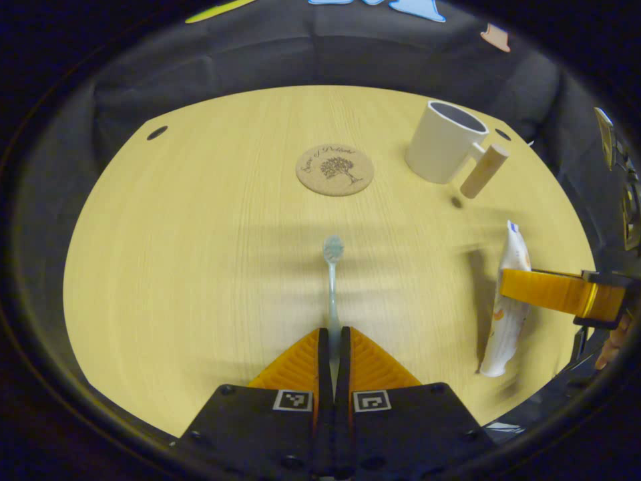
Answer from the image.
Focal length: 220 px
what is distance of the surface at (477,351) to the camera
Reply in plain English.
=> 15.2 centimeters.
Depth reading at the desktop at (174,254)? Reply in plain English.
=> It's roughly 19.9 centimeters from the lens.
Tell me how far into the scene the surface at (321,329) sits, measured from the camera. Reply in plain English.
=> 14.1 centimeters, roughly.
